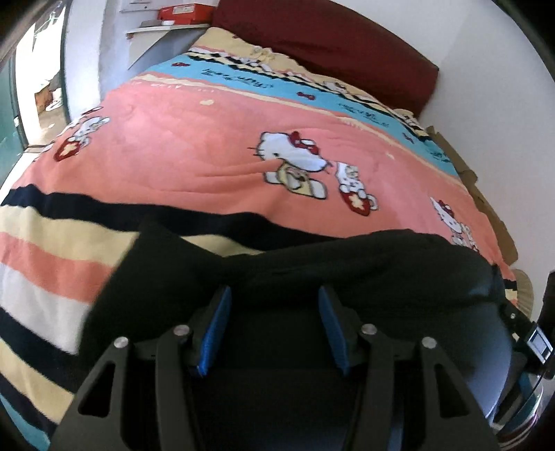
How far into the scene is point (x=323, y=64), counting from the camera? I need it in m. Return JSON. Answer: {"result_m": 0.890}
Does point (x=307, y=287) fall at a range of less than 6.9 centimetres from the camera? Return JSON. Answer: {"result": false}
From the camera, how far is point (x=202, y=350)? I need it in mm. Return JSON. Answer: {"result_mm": 68}
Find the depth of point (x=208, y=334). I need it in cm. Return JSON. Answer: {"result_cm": 7.7}
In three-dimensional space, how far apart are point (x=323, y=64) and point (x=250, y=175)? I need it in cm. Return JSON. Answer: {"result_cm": 109.8}
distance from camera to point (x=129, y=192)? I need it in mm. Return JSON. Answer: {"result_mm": 196}
